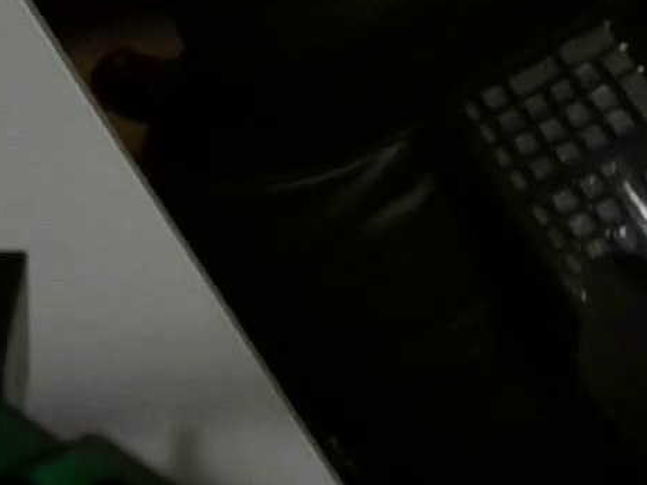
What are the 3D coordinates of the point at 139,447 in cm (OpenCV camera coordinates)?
(-9.2, 10.3, 51.5)

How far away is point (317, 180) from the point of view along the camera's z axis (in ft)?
2.546

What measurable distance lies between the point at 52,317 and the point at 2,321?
1.201ft

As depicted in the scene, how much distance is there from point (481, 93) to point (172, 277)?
13.47 inches

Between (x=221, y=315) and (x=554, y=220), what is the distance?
1.132ft

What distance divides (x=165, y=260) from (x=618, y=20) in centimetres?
41.5

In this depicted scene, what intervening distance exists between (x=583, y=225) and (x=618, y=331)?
620mm

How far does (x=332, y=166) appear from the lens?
0.774 metres

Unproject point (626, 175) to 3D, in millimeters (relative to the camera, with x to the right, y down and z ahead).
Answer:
(202, -48, 767)

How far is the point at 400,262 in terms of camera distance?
0.809m

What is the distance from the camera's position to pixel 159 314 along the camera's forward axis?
0.489 meters

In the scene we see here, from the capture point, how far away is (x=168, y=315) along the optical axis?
49.0 centimetres

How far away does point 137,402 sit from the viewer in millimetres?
506

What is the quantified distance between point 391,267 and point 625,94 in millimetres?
200

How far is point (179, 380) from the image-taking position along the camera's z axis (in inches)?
19.83

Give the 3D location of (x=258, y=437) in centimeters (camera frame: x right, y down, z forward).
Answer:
(-3.4, 9.7, 52.1)

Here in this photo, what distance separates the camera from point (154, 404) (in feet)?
1.664

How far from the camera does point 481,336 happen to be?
0.840 metres
